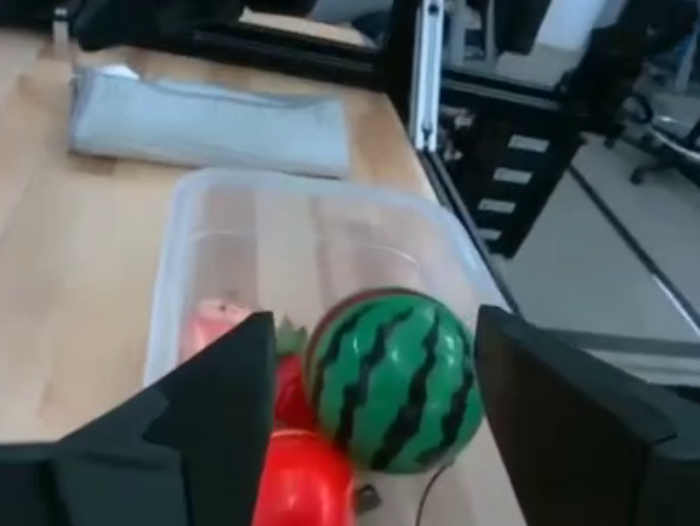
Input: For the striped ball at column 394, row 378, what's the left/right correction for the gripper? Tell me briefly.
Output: Just about 1.2 cm right.
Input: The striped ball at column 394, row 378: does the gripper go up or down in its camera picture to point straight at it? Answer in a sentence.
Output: The answer is down.
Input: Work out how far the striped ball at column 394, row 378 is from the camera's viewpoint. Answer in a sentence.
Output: It's 17.5 cm away.
